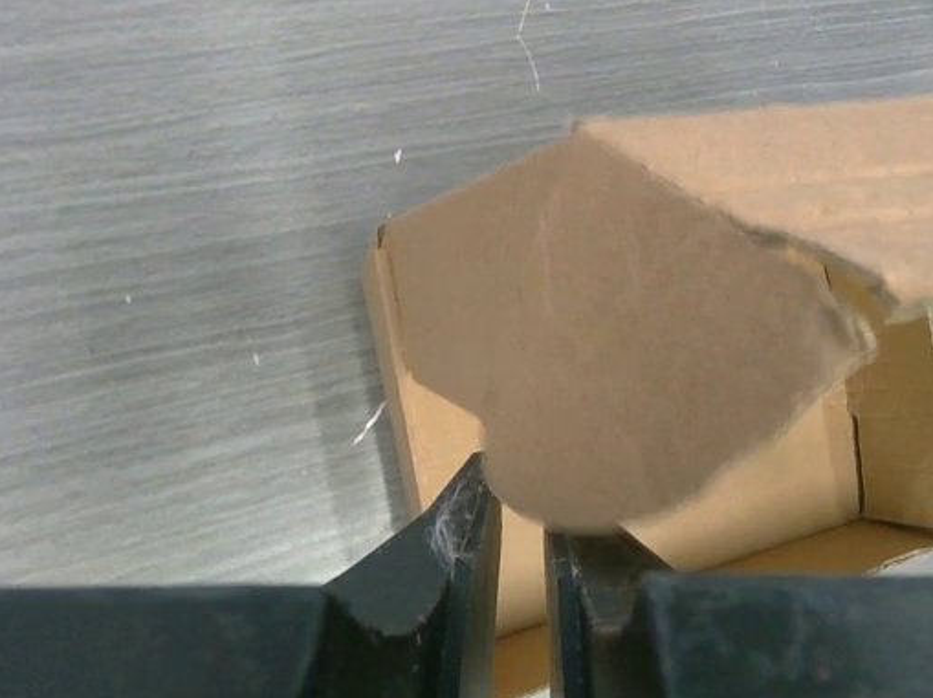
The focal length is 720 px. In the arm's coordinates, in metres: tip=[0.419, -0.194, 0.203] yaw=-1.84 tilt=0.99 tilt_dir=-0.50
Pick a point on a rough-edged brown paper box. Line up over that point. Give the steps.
Rough-edged brown paper box: pixel (763, 255)
Going straight down, the gripper lands at: (514, 463)
Gap right in the image: about 0.001 m
Gap up in the image: about 0.025 m
Image right, in the arm's axes = (cos(yaw), sin(yaw)) = (cos(-1.84), sin(-1.84)) = (-0.266, -0.964)
Image up, in the arm's axes = (-sin(yaw), cos(yaw)) = (0.964, -0.266)
Move = gap right * image right + gap up * image up = 0.001 * (-0.266, -0.964) + 0.025 * (0.964, -0.266) = (0.024, -0.008) m
New position = tip + move = (0.419, -0.194) + (0.024, -0.008) = (0.443, -0.202) m
Length of the move = sqrt(0.024^2 + (-0.008)^2) = 0.025 m
Lined up already (within 0.02 m)? 0.025 >= 0.02, so no
